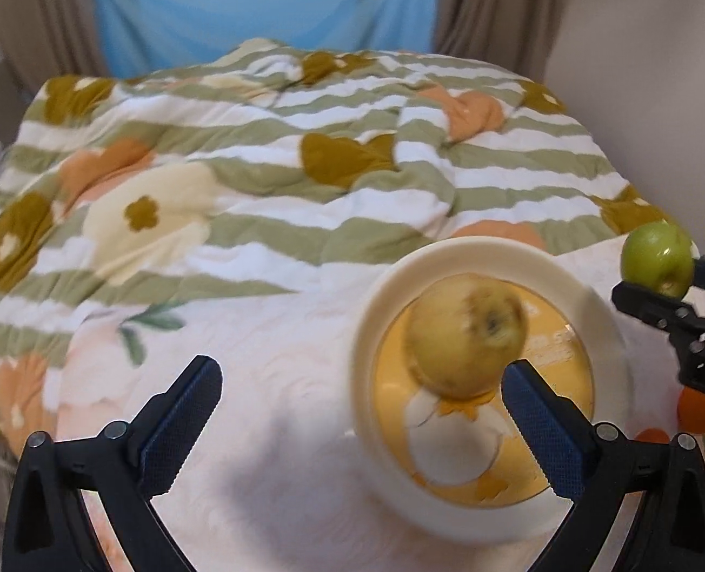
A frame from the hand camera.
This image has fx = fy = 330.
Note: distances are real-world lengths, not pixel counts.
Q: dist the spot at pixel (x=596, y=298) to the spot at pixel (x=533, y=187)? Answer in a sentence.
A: The distance separating the spot at pixel (x=596, y=298) and the spot at pixel (x=533, y=187) is roughly 45.6 cm.
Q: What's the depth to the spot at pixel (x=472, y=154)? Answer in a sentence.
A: From the viewpoint of this photo, the spot at pixel (x=472, y=154) is 62.9 cm away.
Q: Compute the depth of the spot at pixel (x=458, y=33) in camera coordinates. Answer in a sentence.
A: The spot at pixel (x=458, y=33) is at a depth of 92.0 cm.
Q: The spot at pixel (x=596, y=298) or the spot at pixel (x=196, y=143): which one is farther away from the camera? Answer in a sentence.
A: Comparing the spot at pixel (x=596, y=298) with the spot at pixel (x=196, y=143), the object at greater depth is the spot at pixel (x=196, y=143).
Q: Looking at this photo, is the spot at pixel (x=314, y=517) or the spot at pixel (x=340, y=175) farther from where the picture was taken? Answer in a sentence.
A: Of the spot at pixel (x=314, y=517) and the spot at pixel (x=340, y=175), the more remote from the camera is the spot at pixel (x=340, y=175).
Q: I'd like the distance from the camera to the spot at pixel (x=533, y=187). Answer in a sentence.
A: The spot at pixel (x=533, y=187) has a depth from the camera of 56.4 cm.
